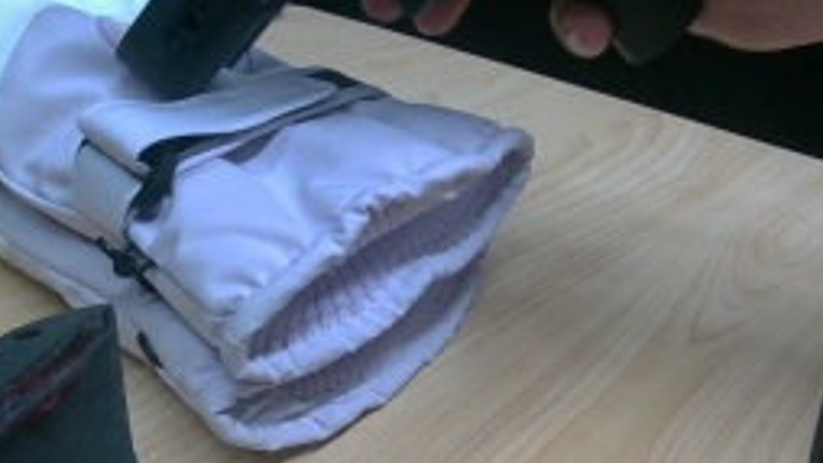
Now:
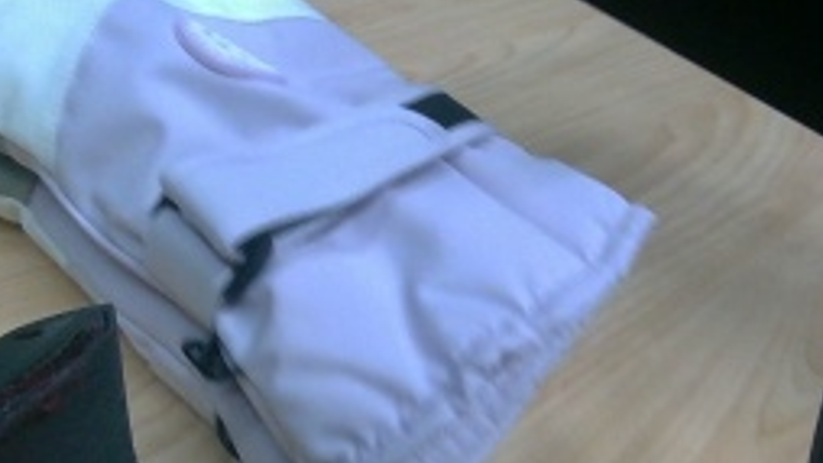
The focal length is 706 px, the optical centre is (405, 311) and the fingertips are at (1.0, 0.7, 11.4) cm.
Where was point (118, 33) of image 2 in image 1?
[47, 33]
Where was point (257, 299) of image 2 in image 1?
[165, 205]
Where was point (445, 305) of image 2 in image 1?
[331, 185]
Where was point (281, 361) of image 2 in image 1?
[182, 234]
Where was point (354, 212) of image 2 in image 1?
[257, 144]
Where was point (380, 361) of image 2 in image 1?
[273, 224]
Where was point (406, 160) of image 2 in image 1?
[299, 103]
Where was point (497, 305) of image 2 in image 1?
[376, 179]
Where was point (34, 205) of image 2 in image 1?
out of view
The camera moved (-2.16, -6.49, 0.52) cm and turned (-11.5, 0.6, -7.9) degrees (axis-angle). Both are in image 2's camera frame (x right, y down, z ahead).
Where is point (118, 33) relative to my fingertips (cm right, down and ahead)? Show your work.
Same point in image 1: (47, 33)
Lens distortion: small
Corrected for the turn = (47, 33) rotated by (11.5, -0.6, 7.9) degrees = (52, -205)
Disparity in y = -205 - 33 = -238 px
Pixels from centre = -205 - 311 = -516 px
Depth = (focal length * move down - pixels from centre * move ahead) / disparity = (706 * (-6.49) - (-516) * 0.52) / (-238) = (-4581.94 - (-268.32)) / (-238) = -4313.62 / (-238) = 18.1 cm
Right of the camera = (x - centre x) * depth / focal length = (118 - 405) * 18.1 / 706 = -7.4 cm
Down from the camera = (y - centre y) * depth / focal length = (33 - 311) * 18.1 / 706 = -7.1 cm
Offset = (right, down, depth) - fingertips = (-7.4, -7.1, 18.1) - (1.0, 0.7, 11.4) = (-8.4, -7.8, 6.7) cm
Between the fingers? no
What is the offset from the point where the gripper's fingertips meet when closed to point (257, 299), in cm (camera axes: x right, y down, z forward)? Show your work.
Same point in image 1: (165, 205)
Lens distortion: small
Corrected for the turn = (165, 205) rotated by (11.5, -0.6, 7.9) degrees = (171, 18)
Disparity in y = 18 - 299 = -281 px
Pixels from centre = 18 - 311 = -293 px
Depth = (focal length * move down - pixels from centre * move ahead) / disparity = (706 * (-6.49) - (-293) * 0.52) / (-281) = (-4581.94 - (-152.36)) / (-281) = -4429.58 / (-281) = 15.8 cm
Right of the camera = (x - centre x) * depth / focal length = (257 - 405) * 15.8 / 706 = -3.3 cm
Down from the camera = (y - centre y) * depth / focal length = (299 - 311) * 15.8 / 706 = -0.3 cm
Offset = (right, down, depth) - fingertips = (-3.3, -0.3, 15.8) - (1.0, 0.7, 11.4) = (-4.3, -1.0, 4.4) cm
Between the fingers? no
